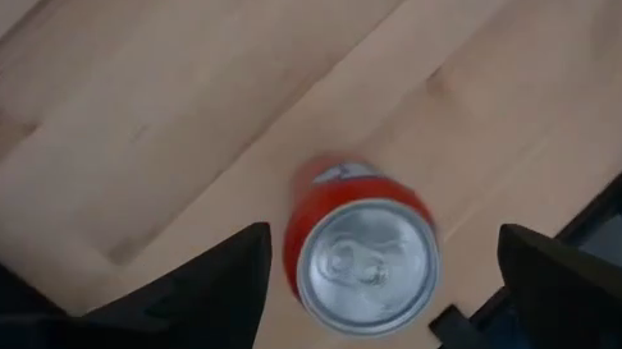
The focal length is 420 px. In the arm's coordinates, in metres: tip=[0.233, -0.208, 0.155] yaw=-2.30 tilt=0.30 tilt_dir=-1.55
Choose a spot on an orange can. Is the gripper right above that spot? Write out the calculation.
Orange can: pixel (364, 261)
Going straight down, the gripper lands at: (354, 205)
Error right in the image: about 0.003 m
Error up in the image: about -0.021 m
Image right, in the arm's axes = (cos(yaw), sin(yaw)) = (cos(-2.30), sin(-2.30)) = (-0.666, -0.746)
Image up, in the arm's axes = (-sin(yaw), cos(yaw)) = (0.746, -0.666)
Move = error right * image right + error up * image up = 0.003 * (-0.666, -0.746) + (-0.021) * (0.746, -0.666) = (-0.018, 0.012) m
New position = tip + move = (0.233, -0.208) + (-0.018, 0.012) = (0.215, -0.196) m
Distance to move = sqrt((-0.018)^2 + 0.012^2) = 0.022 m
Lined up (within 0.02 m)? 0.022 >= 0.02, so no
